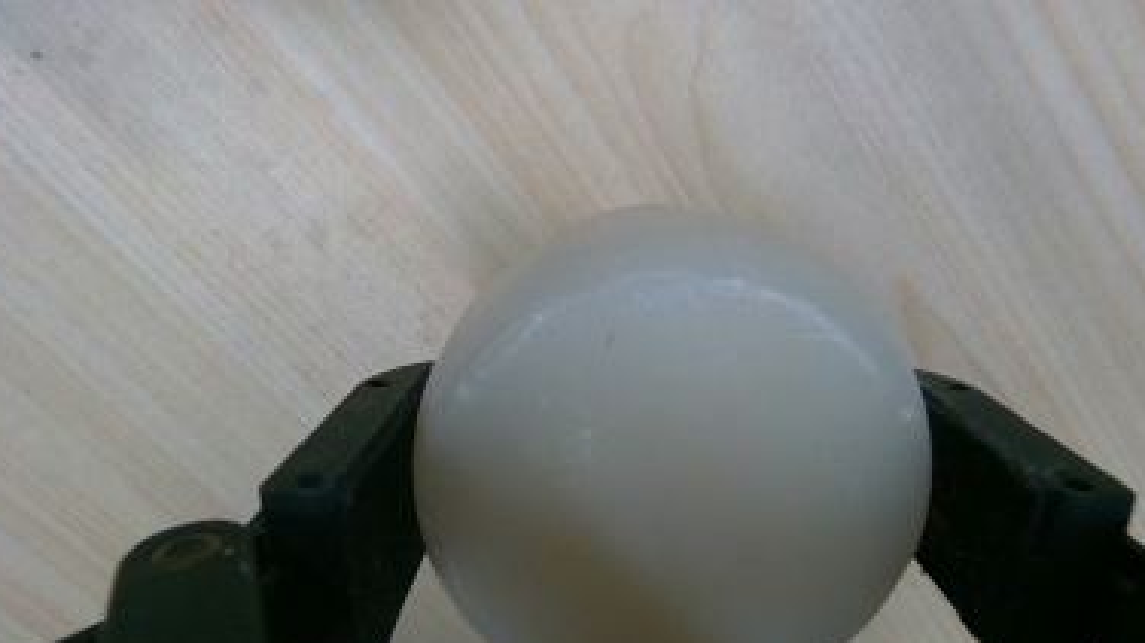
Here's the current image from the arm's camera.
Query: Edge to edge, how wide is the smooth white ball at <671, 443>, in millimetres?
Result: 62 millimetres
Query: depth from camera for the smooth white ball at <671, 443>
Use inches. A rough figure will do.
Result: 3 inches
